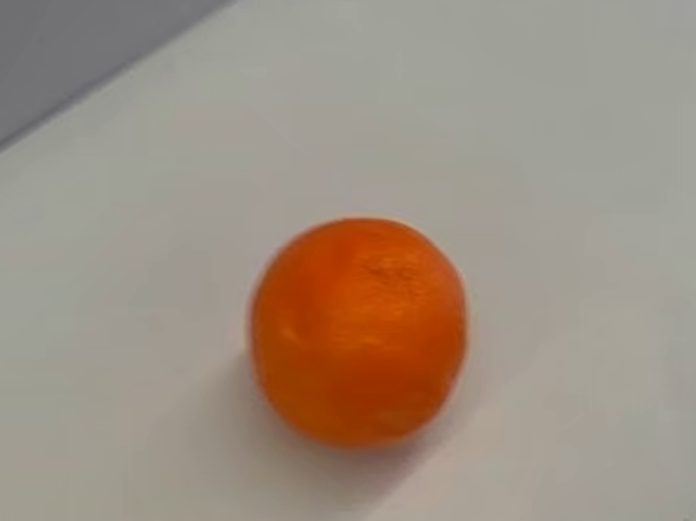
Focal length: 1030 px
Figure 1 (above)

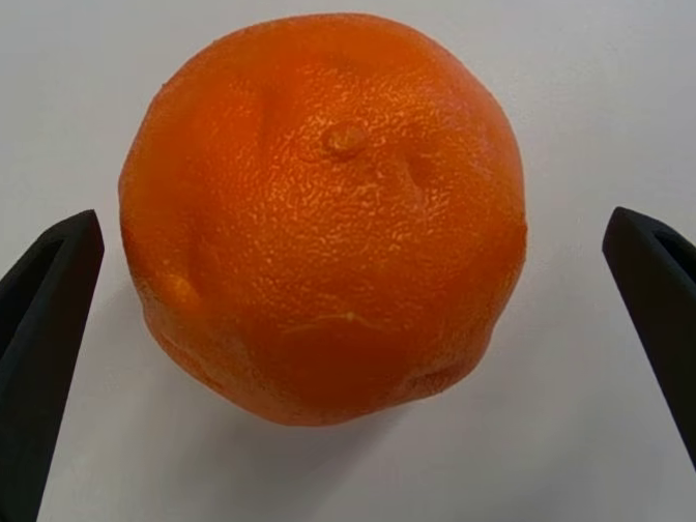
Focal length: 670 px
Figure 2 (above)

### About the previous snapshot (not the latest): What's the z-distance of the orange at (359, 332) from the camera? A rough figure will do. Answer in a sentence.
The orange at (359, 332) lies at roughly 0.32m from the camera.

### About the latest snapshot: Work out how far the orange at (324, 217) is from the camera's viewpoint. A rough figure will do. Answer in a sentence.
The orange at (324, 217) lies at roughly 0.09m from the camera.

